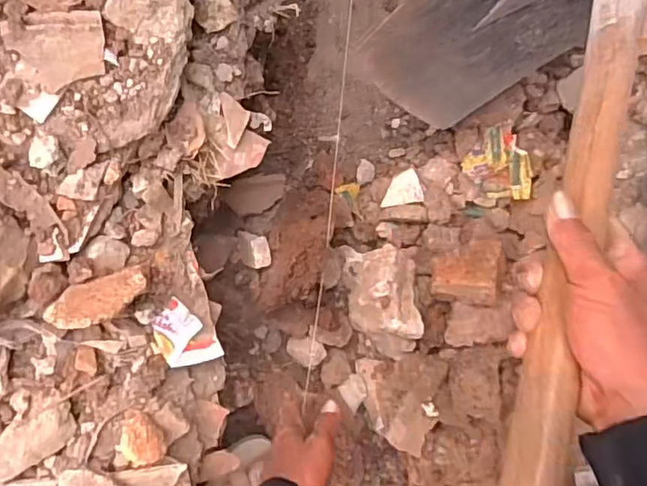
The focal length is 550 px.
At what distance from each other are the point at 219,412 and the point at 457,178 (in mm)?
415

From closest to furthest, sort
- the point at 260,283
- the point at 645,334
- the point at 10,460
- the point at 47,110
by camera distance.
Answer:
1. the point at 645,334
2. the point at 47,110
3. the point at 10,460
4. the point at 260,283

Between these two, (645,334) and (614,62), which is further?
(614,62)

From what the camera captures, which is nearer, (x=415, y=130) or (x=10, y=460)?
(x=10, y=460)

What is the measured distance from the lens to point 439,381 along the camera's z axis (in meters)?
0.721

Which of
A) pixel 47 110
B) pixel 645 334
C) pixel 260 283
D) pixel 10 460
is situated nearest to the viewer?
pixel 645 334

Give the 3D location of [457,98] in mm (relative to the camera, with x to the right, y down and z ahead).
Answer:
(152, -169, 635)

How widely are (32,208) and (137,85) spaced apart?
0.132 m

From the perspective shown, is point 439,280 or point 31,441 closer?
point 31,441

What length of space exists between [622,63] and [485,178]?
0.296 m

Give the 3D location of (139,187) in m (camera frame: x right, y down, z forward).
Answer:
(-0.164, -0.050, 0.471)

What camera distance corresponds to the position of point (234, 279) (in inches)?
27.81

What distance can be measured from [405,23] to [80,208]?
371 mm

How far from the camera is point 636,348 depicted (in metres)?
0.322

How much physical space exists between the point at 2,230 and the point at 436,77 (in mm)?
464

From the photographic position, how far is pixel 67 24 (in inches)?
14.81

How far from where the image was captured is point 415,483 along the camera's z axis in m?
0.825

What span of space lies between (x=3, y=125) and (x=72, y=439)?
28.0cm

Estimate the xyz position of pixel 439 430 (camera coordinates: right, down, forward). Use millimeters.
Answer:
(157, 254, 827)

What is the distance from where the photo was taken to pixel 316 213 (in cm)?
69.5

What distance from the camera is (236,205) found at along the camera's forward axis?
26.48 inches

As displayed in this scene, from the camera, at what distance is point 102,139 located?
1.401 ft

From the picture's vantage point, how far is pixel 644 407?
32.4 centimetres
